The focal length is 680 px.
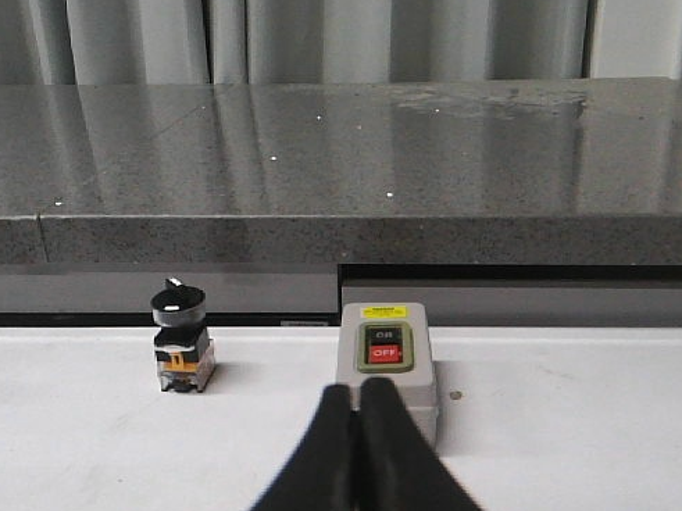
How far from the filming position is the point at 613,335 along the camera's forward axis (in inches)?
20.40

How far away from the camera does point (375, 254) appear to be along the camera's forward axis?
508 millimetres

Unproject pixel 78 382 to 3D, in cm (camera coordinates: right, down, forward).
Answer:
(-18.2, 8.8, 48.5)

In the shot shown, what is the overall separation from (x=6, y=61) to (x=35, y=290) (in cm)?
78.2

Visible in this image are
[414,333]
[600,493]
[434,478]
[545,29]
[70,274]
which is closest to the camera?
[434,478]

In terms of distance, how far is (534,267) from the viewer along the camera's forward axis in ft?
1.739

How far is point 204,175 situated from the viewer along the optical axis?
61.3cm

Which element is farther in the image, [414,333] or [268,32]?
[268,32]

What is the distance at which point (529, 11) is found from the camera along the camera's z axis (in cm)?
108.5

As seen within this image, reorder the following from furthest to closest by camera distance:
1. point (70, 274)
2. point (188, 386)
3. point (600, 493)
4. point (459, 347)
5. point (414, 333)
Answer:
1. point (70, 274)
2. point (459, 347)
3. point (188, 386)
4. point (414, 333)
5. point (600, 493)

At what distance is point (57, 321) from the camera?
56.9 cm

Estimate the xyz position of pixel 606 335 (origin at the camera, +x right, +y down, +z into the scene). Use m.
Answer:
(0.202, 0.061, 0.518)

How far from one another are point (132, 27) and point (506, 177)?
787 mm

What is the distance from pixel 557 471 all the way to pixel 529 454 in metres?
0.019

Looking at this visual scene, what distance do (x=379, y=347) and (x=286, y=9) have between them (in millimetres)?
827

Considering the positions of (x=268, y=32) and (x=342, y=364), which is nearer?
(x=342, y=364)

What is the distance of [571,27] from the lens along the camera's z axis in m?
1.057

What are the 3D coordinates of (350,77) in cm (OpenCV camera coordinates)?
(1.6, -30.0, 114.7)

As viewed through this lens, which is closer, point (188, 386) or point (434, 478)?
point (434, 478)

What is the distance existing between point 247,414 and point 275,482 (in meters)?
0.374

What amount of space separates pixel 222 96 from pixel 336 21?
0.256 m

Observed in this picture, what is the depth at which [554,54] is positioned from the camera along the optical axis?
3.558 ft

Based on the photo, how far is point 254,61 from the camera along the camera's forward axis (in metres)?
1.098
